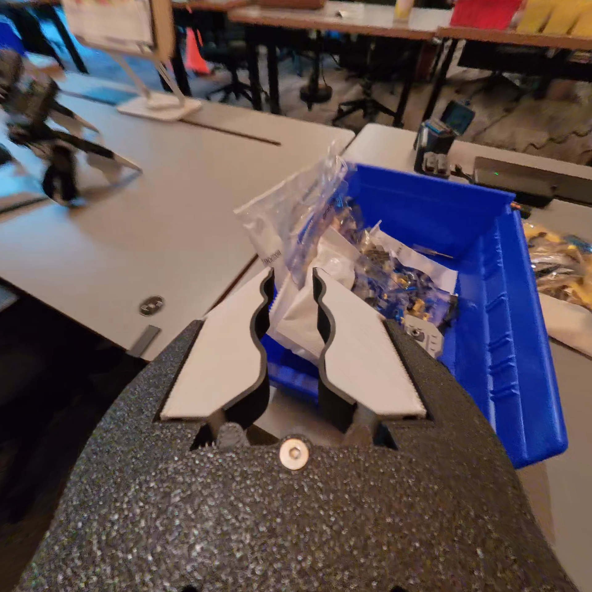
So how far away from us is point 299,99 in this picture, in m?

roughly 2.806 m

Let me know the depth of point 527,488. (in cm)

roughly 21.4 cm

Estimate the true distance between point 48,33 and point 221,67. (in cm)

roughly 285.6 cm

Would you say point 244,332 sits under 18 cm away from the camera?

yep

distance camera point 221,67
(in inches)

roughly 132.4 in

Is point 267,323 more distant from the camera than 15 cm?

nope

